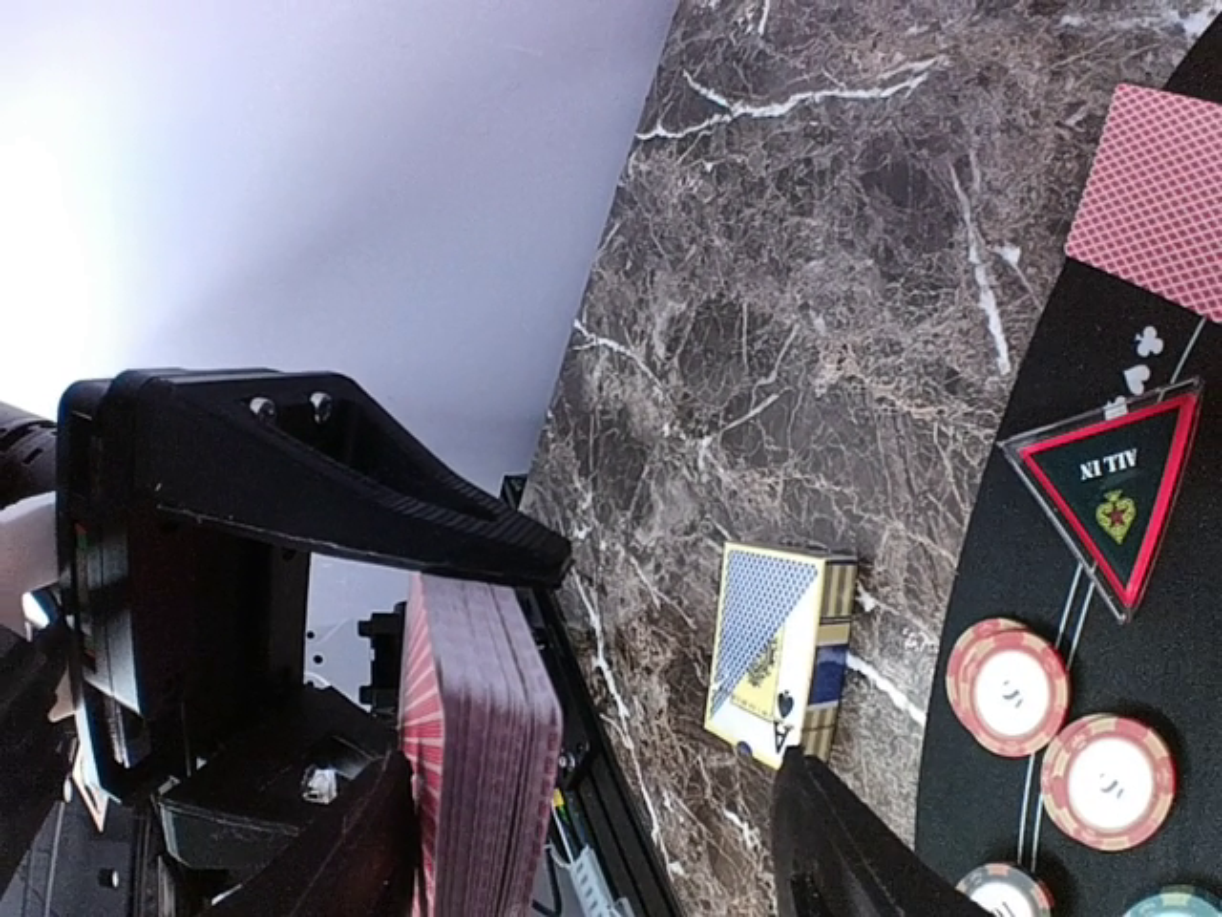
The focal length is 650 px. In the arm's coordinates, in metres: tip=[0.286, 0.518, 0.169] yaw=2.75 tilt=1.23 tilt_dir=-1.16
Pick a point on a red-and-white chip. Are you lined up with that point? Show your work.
Red-and-white chip: at (1007, 679)
Where the gripper would land, going straight down: (595, 791)
Gap right in the picture ≈ -0.010 m (measured in the arm's xy plane; from this camera angle, the point appears right of the landing spot)
Gap up in the picture ≈ 0.004 m
Picture right, in the arm's axes = (cos(yaw), sin(yaw)) = (cos(2.75), sin(2.75)) = (-0.924, 0.382)
Picture up, in the arm's axes = (-sin(yaw), cos(yaw)) = (-0.382, -0.924)
Move = gap right × picture right + gap up × picture up = -0.010 × (-0.924, 0.382) + 0.004 × (-0.382, -0.924) = (0.008, -0.008) m
Goal = tip + move = (0.286, 0.518) + (0.008, -0.008) = (0.294, 0.510) m
Length of the move = √(0.008² + (-0.008)²) = 0.011 m
Lined up (within 0.02 m)? 0.011 < 0.02, so yes
